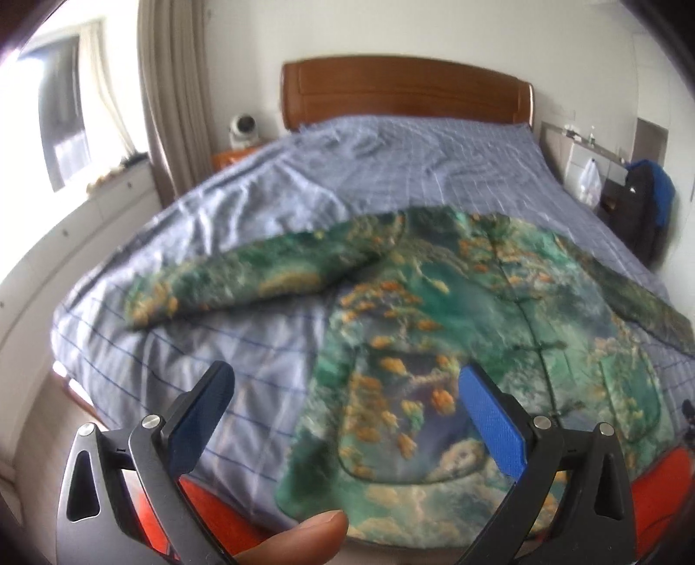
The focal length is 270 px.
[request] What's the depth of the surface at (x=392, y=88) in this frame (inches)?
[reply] 57.8 in
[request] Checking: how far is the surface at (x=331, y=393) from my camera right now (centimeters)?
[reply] 25.5 cm
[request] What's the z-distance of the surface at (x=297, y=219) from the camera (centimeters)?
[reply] 58.6 cm
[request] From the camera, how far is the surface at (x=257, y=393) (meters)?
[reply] 0.277 m
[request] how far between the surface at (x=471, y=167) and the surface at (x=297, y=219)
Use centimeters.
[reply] 88.7 cm
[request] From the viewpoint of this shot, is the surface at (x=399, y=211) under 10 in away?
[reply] no
